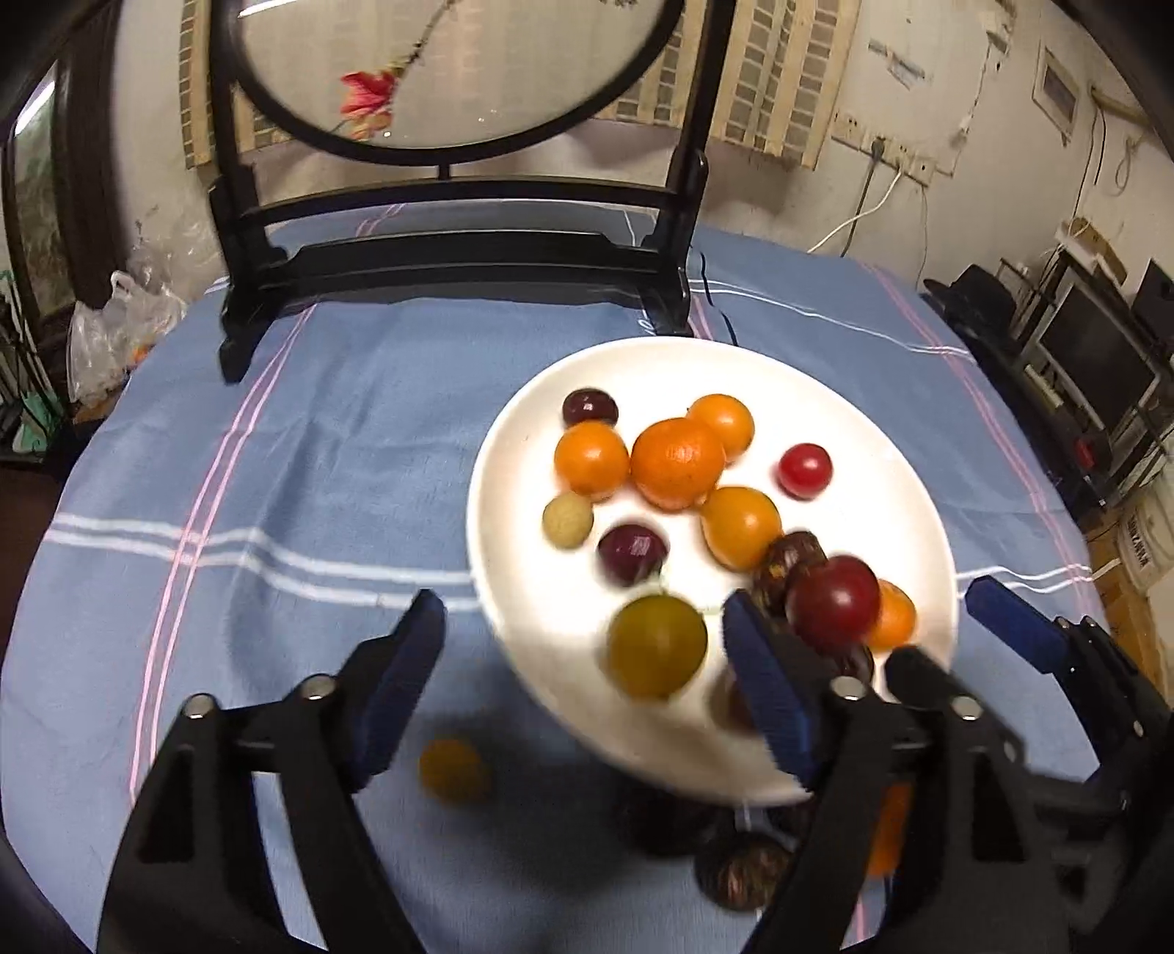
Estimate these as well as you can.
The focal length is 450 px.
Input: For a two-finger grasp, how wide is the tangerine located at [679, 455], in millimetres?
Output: 44
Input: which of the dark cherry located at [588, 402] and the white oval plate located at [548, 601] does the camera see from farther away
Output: dark cherry
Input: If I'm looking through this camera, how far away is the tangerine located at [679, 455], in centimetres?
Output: 19.5
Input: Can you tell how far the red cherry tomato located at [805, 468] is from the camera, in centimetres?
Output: 22.0
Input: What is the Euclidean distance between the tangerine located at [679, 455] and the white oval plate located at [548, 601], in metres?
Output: 0.084
